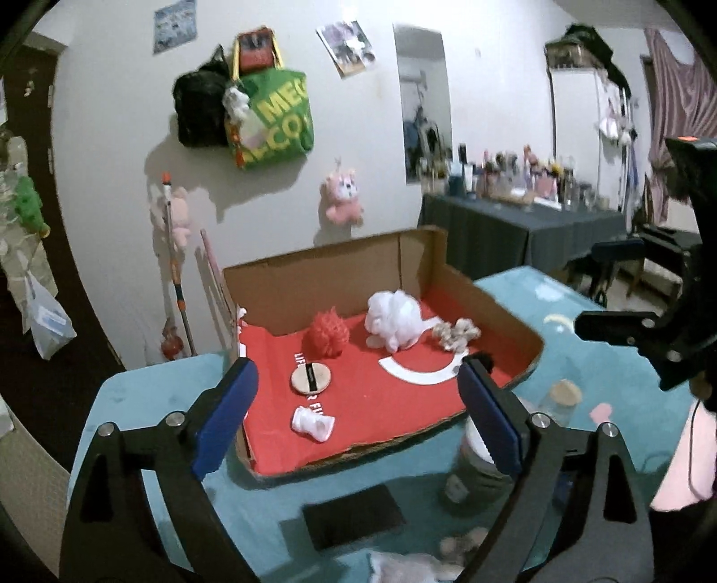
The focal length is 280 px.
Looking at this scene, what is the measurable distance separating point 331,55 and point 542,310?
3.963 ft

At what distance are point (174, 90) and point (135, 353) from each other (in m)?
1.279

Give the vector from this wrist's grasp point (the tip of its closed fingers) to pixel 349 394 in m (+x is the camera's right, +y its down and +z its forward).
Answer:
(-0.008, 0.098, 0.191)

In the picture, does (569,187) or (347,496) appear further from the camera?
(569,187)

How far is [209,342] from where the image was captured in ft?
4.087

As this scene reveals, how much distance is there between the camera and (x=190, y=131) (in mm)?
737

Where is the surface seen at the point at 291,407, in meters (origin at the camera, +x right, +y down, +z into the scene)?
(-0.079, 0.147, 0.307)

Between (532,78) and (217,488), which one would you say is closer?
(217,488)

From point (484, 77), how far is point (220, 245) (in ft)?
5.415

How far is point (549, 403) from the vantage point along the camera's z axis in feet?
0.656

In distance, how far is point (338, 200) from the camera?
109.5 cm

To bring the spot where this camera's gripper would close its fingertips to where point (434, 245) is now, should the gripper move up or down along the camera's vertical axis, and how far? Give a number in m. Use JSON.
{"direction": "up", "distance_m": 0.106}

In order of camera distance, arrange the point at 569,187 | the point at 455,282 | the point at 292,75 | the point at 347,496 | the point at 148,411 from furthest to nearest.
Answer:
the point at 569,187 > the point at 292,75 > the point at 455,282 > the point at 148,411 > the point at 347,496

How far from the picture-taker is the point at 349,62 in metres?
0.911

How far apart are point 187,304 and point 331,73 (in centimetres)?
122.6

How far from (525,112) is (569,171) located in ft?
1.787

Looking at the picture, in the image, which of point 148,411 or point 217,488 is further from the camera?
point 148,411

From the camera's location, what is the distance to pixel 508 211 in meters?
0.961

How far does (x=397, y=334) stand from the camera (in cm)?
36.9

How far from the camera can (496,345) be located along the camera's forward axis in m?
0.353

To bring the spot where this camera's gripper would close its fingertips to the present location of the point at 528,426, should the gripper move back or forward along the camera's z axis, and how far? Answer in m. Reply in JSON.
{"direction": "back", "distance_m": 0.067}

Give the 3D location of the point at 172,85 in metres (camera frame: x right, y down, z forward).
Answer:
(-0.743, -0.812, 0.709)

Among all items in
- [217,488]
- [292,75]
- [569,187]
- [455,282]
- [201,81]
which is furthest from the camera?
[569,187]

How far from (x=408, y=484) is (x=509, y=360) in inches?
8.44

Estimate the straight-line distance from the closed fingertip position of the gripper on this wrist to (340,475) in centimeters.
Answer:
18.4

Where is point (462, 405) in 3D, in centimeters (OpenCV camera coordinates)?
(12.6, 14.1, 28.9)

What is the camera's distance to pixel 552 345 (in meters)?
0.353
